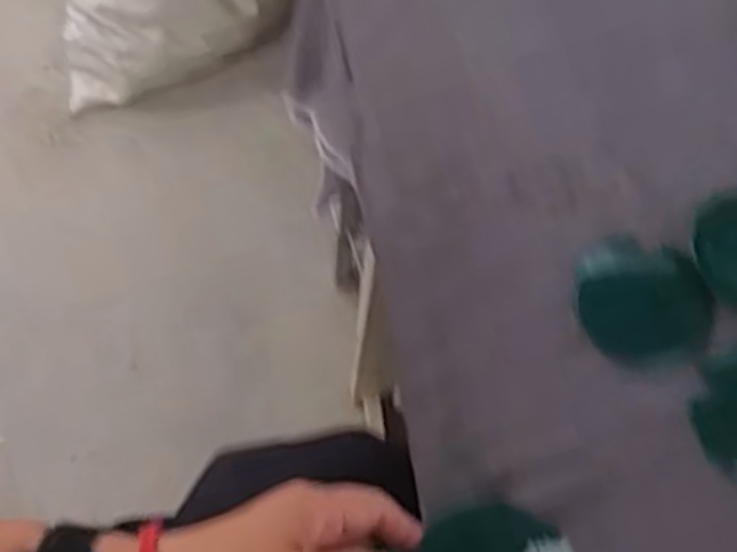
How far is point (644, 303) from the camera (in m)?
0.50
